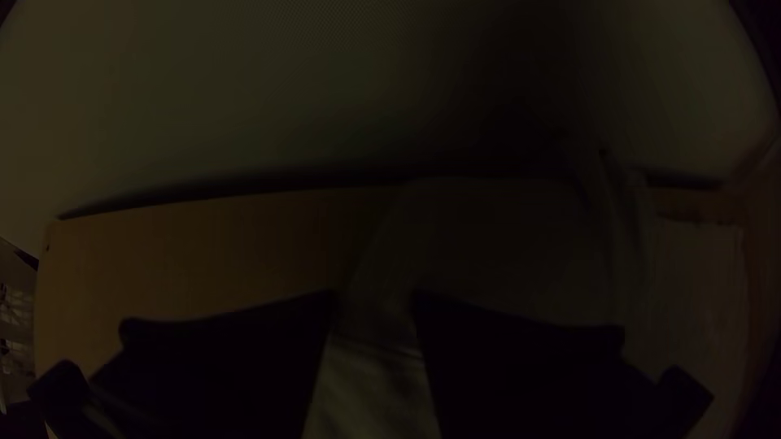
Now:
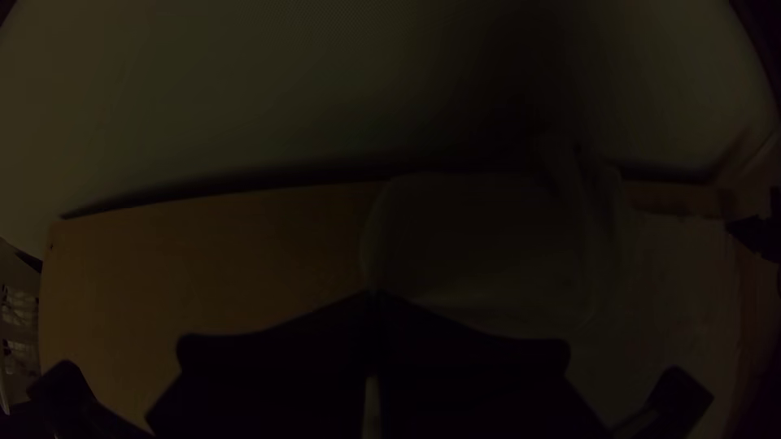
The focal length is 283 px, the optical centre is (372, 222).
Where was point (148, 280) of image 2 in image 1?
[143, 289]
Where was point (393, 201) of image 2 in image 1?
[416, 206]
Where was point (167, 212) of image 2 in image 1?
[164, 215]
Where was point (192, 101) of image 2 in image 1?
[192, 92]
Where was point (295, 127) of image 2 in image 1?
[307, 123]
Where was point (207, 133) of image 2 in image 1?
[208, 129]
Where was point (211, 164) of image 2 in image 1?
[212, 163]
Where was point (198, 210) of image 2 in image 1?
[198, 213]
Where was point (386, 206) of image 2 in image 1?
[408, 213]
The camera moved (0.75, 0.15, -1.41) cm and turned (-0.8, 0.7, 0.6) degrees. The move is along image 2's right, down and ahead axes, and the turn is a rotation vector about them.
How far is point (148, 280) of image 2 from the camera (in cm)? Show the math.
Match in image 1: (143, 289)
Lens distortion: too large to triangulate
Depth by eye ≈ 12.9 cm
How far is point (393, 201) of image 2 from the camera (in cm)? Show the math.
Match in image 1: (416, 206)
Lens distortion: small
Corrected for the turn = (416, 206) rotated by (0.8, -0.7, -0.6) degrees = (412, 202)
Parallax in x = 412 − 393 = 19 px
Pixels from centre = 412 − 372 = 40 px
Depth = (focal length × move right − pixels from centre × move ahead) ÷ parallax = (283 × 0.75 − 40 × (-1.41)) ÷ 19 = (212.25 − (-56.4)) ÷ 19 = 268.65 ÷ 19 = 14.1 cm
